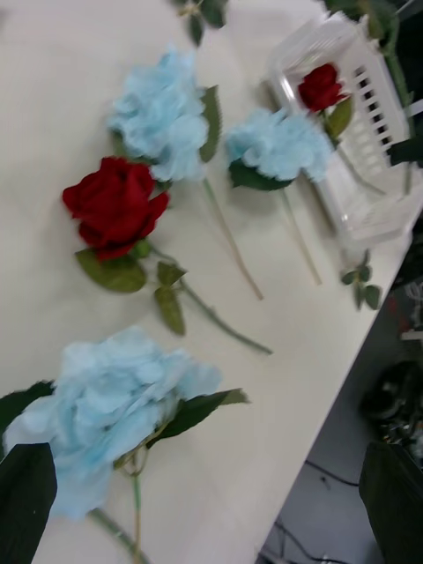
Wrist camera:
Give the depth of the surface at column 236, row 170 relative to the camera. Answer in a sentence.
The camera is separated from the surface at column 236, row 170 by 44.8 cm.
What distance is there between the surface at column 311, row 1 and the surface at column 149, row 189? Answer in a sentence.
The vector from the surface at column 311, row 1 to the surface at column 149, row 189 has a length of 76.7 cm.
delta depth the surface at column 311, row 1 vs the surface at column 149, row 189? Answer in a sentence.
Compared with the surface at column 149, row 189, the surface at column 311, row 1 is farther from the lens by 45.9 cm.
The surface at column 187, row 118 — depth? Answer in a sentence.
The surface at column 187, row 118 sits 31.2 cm from the camera.
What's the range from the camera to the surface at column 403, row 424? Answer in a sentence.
From the lens, the surface at column 403, row 424 is about 197.7 cm away.
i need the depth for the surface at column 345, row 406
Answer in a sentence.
As far as I can tell, the surface at column 345, row 406 is 191.0 cm from the camera.
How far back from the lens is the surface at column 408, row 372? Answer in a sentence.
In camera coordinates, the surface at column 408, row 372 has a depth of 216.9 cm.
